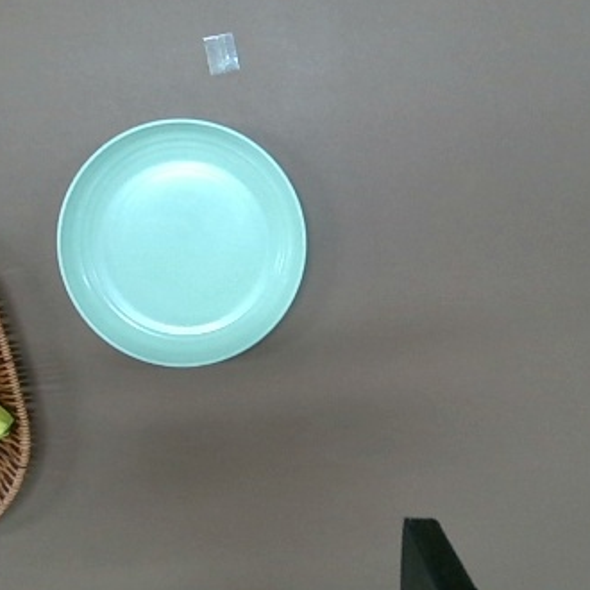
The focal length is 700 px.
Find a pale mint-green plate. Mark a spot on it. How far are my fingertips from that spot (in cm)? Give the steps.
Where the fingertips would meet: pixel (199, 532), depth ~ 16.4 cm
Pale mint-green plate: pixel (179, 219), depth ~ 56.8 cm
Forward = object depth - fingertip depth = 56.8 - 16.4 = 40.4 cm
Right of the fingertips ~ -4.2 cm
Down from the fingertips ~ -10.4 cm
Total distance = sqrt(forward**2 + right**2 + down**2) = sqrt(40.4**2 + (-4.2)**2 + (-10.4)**2) = 41.9 cm
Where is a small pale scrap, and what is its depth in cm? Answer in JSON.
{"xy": [220, 47], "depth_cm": 55.5}
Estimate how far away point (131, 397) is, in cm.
59.1
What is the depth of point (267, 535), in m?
0.606
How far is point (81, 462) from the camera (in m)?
0.599
